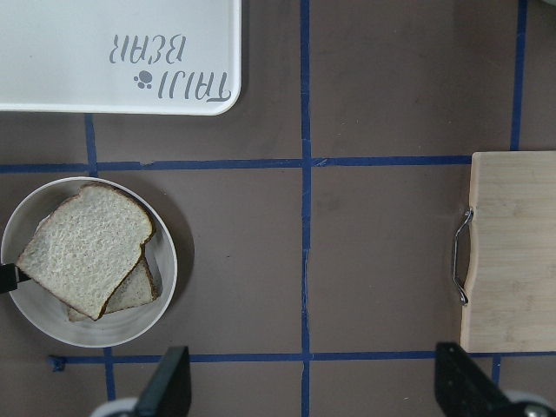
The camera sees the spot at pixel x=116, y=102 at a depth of 0.450 metres.
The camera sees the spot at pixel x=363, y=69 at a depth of 0.446 metres.
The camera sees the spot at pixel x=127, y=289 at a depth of 0.466 metres.
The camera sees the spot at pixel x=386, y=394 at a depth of 0.506 metres.
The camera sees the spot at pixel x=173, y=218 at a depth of 0.473 metres.
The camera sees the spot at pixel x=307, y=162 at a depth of 0.462 metres.
